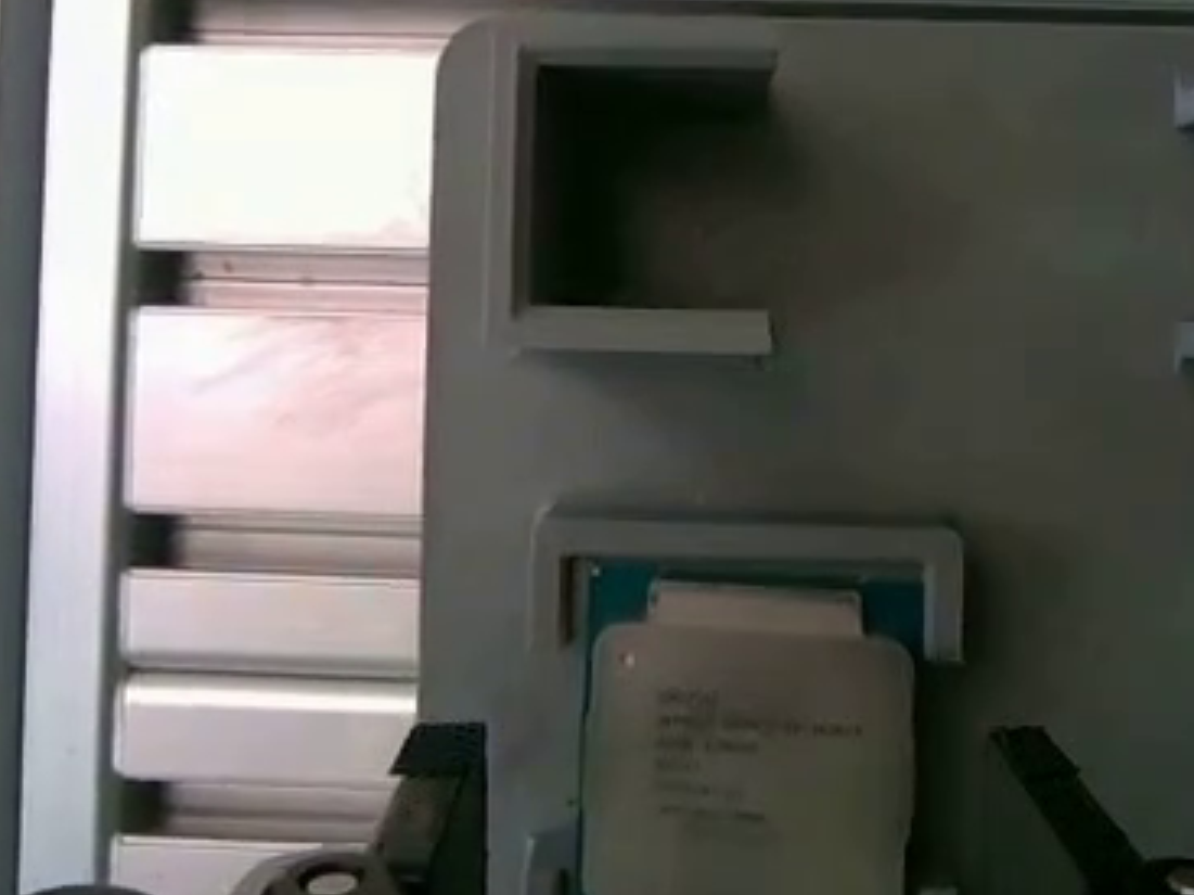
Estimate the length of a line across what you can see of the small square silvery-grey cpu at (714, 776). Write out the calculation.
True span: about 4.4 cm
Edges: (582, 767), (913, 790)
Apparent span = sqrt((913 - 582)^2 + (790 - 767)^2) = 332 px
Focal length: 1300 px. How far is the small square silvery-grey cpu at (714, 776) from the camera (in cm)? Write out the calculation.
Depth = focal length * true span / apparent span = 1300 * 4.4 / 332 = 17.2 cm
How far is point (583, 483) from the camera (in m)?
0.186
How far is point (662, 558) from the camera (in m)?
0.173
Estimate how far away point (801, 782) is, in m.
0.168
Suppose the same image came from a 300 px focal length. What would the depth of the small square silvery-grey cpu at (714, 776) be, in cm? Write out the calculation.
Depth = focal length * true span / apparent span = 300 * 4.4 / 332 = 4.0 cm
